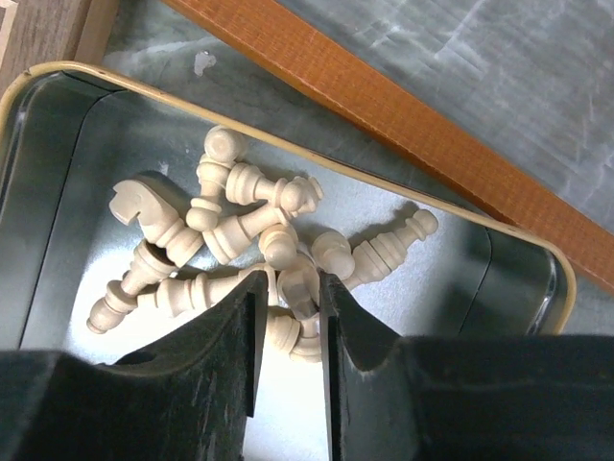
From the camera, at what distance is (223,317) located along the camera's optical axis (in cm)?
9.9

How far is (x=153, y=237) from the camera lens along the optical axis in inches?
6.15

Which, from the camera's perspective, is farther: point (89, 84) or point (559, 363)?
point (89, 84)

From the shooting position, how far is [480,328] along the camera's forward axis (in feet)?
0.596

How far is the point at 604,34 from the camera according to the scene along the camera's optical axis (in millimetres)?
178

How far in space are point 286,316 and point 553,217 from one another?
11.6 centimetres

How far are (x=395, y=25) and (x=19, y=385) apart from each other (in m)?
0.176

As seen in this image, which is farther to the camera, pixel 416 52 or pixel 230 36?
pixel 416 52

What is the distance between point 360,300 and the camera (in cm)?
18.8

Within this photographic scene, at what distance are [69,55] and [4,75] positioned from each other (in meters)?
0.022

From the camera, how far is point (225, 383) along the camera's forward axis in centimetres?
8.4

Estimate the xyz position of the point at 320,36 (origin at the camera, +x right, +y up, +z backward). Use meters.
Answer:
(0.005, 0.068, -0.146)

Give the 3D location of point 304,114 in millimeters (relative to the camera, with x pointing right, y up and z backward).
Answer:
(-1, 48, -172)

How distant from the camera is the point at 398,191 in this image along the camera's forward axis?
0.126m

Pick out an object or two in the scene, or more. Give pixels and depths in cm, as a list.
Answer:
- shallow tan tray (19,144): 11.9 cm

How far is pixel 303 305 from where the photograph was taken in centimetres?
16.1

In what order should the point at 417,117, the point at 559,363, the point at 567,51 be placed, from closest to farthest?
the point at 559,363, the point at 417,117, the point at 567,51

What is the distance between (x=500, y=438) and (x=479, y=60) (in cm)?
17.9
